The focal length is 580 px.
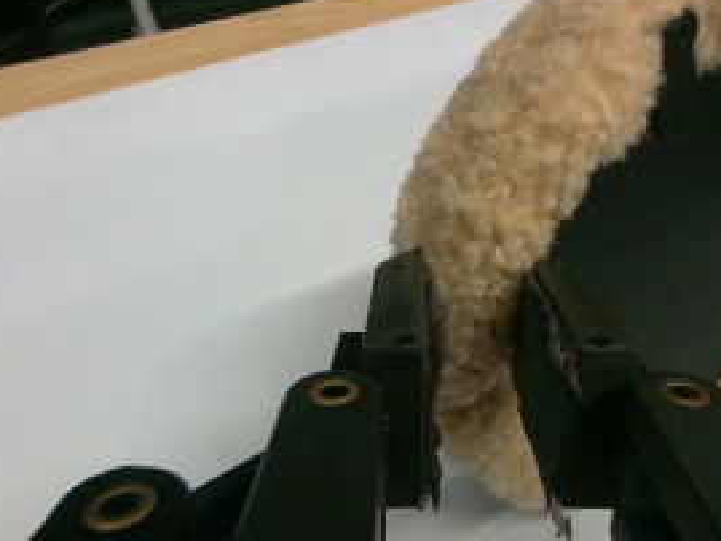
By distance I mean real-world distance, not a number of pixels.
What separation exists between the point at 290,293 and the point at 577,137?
13.5cm

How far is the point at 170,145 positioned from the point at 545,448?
0.768 feet

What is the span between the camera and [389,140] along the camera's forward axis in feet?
0.877

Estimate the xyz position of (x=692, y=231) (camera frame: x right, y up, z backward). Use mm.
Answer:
(78, 9, -129)

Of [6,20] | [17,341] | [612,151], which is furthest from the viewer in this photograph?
[6,20]

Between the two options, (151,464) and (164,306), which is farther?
(164,306)

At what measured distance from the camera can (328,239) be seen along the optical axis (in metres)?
0.225

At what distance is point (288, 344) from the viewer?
0.633ft

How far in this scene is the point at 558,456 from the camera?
0.252ft

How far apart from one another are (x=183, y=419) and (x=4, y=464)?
0.048 m

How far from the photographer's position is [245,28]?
1.191ft

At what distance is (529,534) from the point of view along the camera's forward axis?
147 millimetres

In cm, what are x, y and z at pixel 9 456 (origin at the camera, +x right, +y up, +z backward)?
(-9.8, -5.2, -17.1)

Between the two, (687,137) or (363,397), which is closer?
(363,397)

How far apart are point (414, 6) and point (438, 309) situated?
0.328 m

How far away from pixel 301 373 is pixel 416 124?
0.144 metres

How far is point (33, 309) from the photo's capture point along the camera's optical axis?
0.208 metres

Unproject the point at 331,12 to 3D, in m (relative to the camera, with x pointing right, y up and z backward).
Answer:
(-0.017, 0.164, -0.373)

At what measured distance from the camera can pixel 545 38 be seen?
0.091m

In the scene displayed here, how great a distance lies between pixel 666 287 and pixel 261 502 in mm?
121

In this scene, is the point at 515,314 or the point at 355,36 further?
the point at 355,36

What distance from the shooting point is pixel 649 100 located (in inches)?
3.67

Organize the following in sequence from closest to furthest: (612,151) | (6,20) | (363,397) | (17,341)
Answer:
1. (363,397)
2. (612,151)
3. (17,341)
4. (6,20)
